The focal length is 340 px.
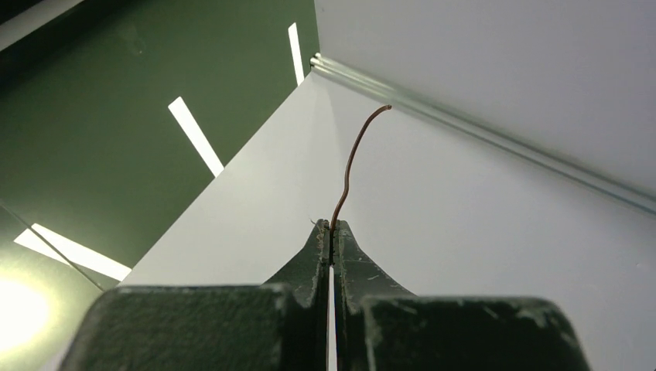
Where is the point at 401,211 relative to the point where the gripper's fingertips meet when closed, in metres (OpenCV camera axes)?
(0.122, 0.027, 0.458)

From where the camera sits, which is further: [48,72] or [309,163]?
[48,72]

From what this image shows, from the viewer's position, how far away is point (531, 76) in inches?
20.61

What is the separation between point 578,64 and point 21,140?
1.328m

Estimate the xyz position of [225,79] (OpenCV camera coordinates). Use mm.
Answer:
(-341, -334, 1051)

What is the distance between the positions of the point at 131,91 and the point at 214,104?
0.928ft

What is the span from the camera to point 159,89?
3.406 ft

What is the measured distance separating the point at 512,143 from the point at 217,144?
725mm

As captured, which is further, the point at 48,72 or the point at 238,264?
the point at 48,72

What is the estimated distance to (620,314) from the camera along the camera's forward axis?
50.1cm

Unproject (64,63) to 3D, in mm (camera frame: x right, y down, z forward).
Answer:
(-901, -408, 1106)

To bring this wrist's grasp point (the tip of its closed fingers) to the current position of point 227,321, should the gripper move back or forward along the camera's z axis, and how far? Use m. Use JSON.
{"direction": "back", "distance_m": 0.117}

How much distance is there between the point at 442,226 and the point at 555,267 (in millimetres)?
187

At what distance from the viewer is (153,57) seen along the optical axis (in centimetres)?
111.4

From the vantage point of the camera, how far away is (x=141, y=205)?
834mm

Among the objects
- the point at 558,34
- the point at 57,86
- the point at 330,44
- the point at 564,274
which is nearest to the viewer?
the point at 558,34

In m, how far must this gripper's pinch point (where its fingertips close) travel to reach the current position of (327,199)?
0.479

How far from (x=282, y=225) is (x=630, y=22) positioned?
0.566 meters

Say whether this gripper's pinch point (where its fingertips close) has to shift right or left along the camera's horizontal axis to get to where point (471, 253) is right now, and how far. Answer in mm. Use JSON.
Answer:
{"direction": "right", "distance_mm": 232}

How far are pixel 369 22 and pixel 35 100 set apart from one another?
1068 mm

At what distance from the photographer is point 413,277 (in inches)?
21.65

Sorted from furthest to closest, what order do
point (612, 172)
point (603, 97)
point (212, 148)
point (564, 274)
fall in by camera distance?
point (212, 148) > point (612, 172) > point (564, 274) > point (603, 97)

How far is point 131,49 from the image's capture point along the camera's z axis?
1.138m

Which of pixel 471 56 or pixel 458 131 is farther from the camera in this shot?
pixel 458 131

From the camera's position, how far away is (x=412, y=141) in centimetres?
67.8

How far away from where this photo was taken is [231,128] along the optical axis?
95.4 cm

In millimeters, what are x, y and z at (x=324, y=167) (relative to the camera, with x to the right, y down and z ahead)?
(-18, -36, 662)
